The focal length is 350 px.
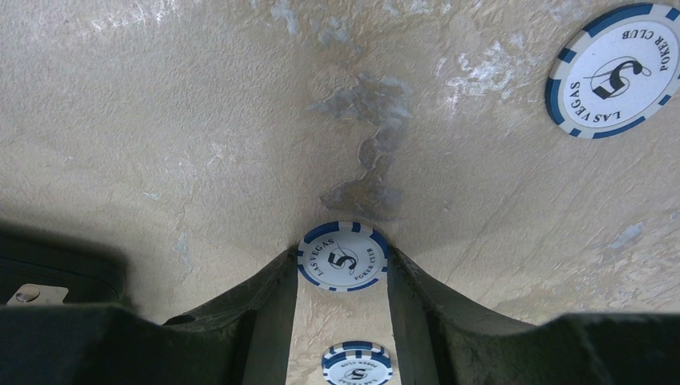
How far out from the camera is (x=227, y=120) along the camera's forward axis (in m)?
0.11

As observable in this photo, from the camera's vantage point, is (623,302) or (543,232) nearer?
(543,232)

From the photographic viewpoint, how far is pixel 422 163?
0.406ft

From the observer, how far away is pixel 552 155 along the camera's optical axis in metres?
0.12

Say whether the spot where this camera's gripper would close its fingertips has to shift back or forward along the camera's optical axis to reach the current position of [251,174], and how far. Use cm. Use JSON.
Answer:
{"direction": "back", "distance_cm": 2.2}

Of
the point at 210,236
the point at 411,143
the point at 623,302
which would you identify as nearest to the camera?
the point at 411,143

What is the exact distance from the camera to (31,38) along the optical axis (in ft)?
0.32

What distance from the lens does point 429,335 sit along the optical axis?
0.07 metres

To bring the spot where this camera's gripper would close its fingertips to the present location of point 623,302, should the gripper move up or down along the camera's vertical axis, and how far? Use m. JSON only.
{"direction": "down", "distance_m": 0.027}

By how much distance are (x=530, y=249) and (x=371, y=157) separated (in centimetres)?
8.4

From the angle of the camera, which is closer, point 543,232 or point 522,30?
point 522,30

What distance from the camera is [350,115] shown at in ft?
0.37

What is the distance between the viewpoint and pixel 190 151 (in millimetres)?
120

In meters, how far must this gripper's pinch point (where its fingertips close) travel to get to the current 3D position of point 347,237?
0.01

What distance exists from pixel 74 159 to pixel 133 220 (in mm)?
30

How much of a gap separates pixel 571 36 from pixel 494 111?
2.8 cm

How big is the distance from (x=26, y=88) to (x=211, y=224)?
7.2 centimetres

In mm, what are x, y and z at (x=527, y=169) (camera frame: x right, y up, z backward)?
(66, 10, -126)

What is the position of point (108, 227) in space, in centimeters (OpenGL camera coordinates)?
(-9.6, -1.2, -14.0)

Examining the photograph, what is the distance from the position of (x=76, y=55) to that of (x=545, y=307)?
21.7cm

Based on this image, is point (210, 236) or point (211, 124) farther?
point (210, 236)

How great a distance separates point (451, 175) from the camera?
0.13 metres

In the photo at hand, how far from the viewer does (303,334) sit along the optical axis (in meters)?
0.19

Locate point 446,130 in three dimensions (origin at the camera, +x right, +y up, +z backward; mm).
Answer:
(33, 22, -116)

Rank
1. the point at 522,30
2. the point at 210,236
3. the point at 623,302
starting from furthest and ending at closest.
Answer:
the point at 623,302 → the point at 210,236 → the point at 522,30

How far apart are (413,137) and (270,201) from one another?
0.06 meters

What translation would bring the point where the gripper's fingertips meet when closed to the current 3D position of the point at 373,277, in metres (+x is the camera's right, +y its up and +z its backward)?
(0.014, -0.009, -0.005)
